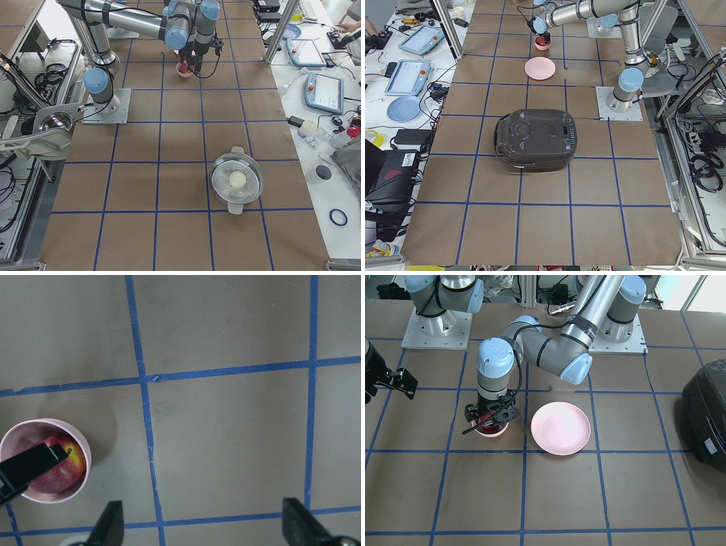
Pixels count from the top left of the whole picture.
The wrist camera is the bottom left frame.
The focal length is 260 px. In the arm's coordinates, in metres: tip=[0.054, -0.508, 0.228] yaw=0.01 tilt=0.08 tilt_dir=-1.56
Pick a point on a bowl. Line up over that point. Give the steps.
Bowl: at (17, 431)
Going straight down, the gripper lands at: (190, 422)
Error right in the picture ≈ -0.230 m
Error up in the picture ≈ 0.003 m
Picture right, in the arm's axes = (cos(yaw), sin(yaw)) = (cos(0.01), sin(0.01)) = (1.000, 0.010)
Picture up, in the arm's axes = (-sin(yaw), cos(yaw)) = (-0.010, 1.000)
Move = error right × picture right + error up × picture up = -0.230 × (1.000, 0.010) + 0.003 × (-0.010, 1.000) = (-0.230, 0.001) m
Target = tip + move = (0.054, -0.508) + (-0.230, 0.001) = (-0.176, -0.507) m
Length of the move = √((-0.230)² + 0.001²) = 0.230 m
Lined up before the move (within 0.02 m)? 0.230 ≥ 0.02, so no
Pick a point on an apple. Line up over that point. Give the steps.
Apple: at (68, 467)
Going straight down, the gripper lands at: (190, 422)
Error right in the picture ≈ -0.157 m
Error up in the picture ≈ -0.040 m
Picture right, in the arm's axes = (cos(yaw), sin(yaw)) = (cos(0.01), sin(0.01)) = (1.000, 0.010)
Picture up, in the arm's axes = (-sin(yaw), cos(yaw)) = (-0.010, 1.000)
Move = error right × picture right + error up × picture up = -0.157 × (1.000, 0.010) + (-0.040) × (-0.010, 1.000) = (-0.157, -0.042) m
Target = tip + move = (0.054, -0.508) + (-0.157, -0.042) = (-0.103, -0.550) m
Length of the move = √((-0.157)² + (-0.042)²) = 0.163 m
Lined up before the move (within 0.02 m)? 0.163 ≥ 0.02, so no
